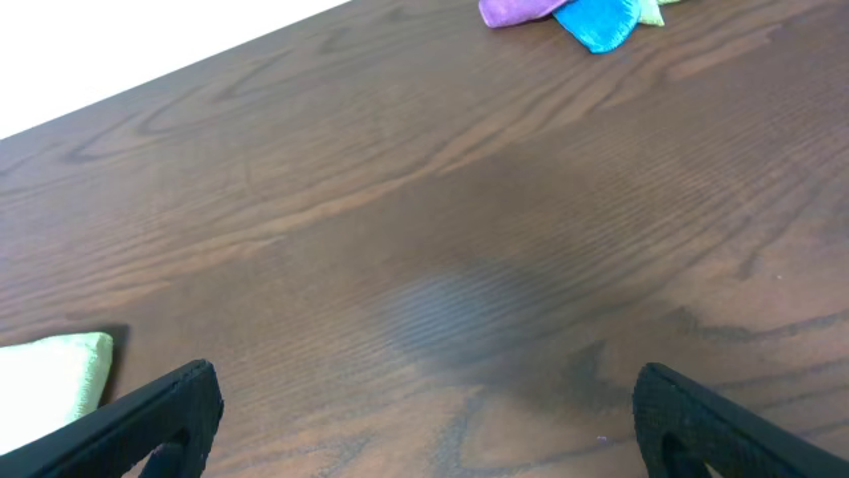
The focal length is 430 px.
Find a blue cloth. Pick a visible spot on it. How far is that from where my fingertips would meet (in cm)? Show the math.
Where the fingertips would meet: at (419, 395), depth ≈ 9.5 cm
Blue cloth: at (600, 20), depth ≈ 42.4 cm
Ahead = object depth - fingertip depth = 42.4 - 9.5 = 32.9 cm
Right of the fingertips ≈ 17.9 cm
Down from the fingertips ≈ -25.0 cm
Total distance = √(ahead² + right² + down²) = √(32.9² + 17.9² + (-25.0)²) = 45.0 cm
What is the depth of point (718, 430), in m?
0.069
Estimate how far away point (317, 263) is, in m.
0.351
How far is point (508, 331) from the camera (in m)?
0.288
